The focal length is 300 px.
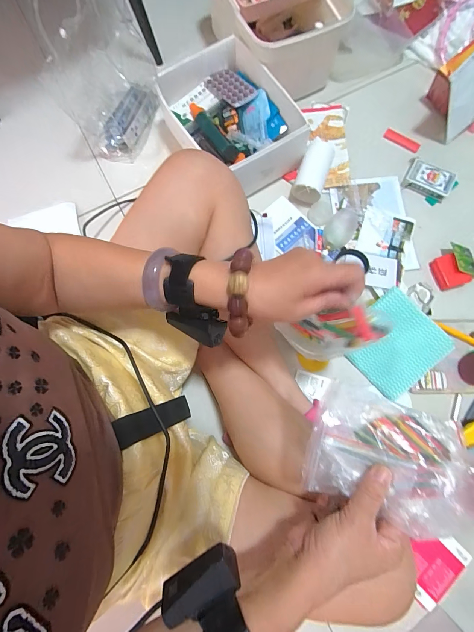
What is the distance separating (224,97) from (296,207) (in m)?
0.260

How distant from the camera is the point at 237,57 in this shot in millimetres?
589

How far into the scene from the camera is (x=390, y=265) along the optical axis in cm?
58.2

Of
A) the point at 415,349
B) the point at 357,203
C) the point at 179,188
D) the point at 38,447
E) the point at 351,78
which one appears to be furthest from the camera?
the point at 351,78

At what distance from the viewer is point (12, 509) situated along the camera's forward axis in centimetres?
17.7

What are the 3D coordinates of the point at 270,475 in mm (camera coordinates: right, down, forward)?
(42, 200, 365)

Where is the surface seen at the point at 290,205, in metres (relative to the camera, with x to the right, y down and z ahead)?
(0.108, -0.225, 0.614)

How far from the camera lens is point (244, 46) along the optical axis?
560mm

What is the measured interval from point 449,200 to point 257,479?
65.1 cm

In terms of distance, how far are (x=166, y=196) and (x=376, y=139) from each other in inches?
20.58

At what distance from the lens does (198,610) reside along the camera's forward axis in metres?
0.239

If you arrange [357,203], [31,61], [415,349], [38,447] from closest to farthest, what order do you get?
[38,447] → [415,349] → [357,203] → [31,61]

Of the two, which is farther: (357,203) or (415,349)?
(357,203)

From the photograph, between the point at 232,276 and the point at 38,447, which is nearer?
the point at 38,447

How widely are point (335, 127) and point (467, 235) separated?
0.349 metres

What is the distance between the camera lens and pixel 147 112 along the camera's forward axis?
633 mm

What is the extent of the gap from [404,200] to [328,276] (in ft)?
1.567

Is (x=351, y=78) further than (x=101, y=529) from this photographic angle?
Yes

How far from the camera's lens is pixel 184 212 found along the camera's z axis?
0.388m

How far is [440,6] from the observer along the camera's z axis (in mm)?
649

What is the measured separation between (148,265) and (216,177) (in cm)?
16.4

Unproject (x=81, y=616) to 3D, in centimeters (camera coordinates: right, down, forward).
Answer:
(-9.7, 18.6, 17.6)

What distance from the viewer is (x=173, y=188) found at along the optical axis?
0.382 metres
